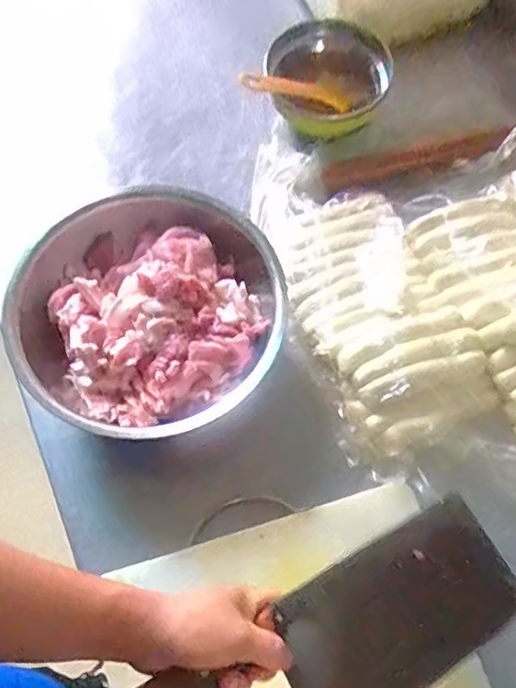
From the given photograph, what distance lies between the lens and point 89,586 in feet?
1.101

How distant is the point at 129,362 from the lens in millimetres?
549

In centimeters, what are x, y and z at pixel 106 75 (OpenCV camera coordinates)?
(-26.2, -44.9, 112.7)

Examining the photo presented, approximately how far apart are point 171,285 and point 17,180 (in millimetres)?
795

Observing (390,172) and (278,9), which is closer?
(390,172)

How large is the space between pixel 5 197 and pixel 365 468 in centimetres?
97.9

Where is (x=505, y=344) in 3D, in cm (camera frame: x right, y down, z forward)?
(24.5, 0.4, 58.6)

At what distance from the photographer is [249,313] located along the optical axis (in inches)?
23.41

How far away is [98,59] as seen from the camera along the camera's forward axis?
1089 mm

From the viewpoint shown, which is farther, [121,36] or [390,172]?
[121,36]

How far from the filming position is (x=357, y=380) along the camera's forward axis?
1.881ft

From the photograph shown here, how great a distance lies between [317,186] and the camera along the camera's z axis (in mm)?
698

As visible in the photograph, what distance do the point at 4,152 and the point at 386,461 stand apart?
95.0 centimetres

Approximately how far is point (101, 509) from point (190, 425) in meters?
0.140

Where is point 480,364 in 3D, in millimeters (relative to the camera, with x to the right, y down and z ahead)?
(220, 24, 581)

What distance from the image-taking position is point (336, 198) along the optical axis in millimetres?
692

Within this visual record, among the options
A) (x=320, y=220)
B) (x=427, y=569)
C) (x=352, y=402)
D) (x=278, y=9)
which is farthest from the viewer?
(x=278, y=9)

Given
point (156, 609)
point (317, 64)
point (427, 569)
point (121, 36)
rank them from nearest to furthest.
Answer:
point (156, 609), point (427, 569), point (317, 64), point (121, 36)

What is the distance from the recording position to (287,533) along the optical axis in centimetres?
53.0

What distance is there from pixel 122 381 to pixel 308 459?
197 mm

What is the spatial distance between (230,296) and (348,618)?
0.321 meters

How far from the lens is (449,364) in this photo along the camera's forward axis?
0.572m

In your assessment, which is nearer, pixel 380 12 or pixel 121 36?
pixel 380 12
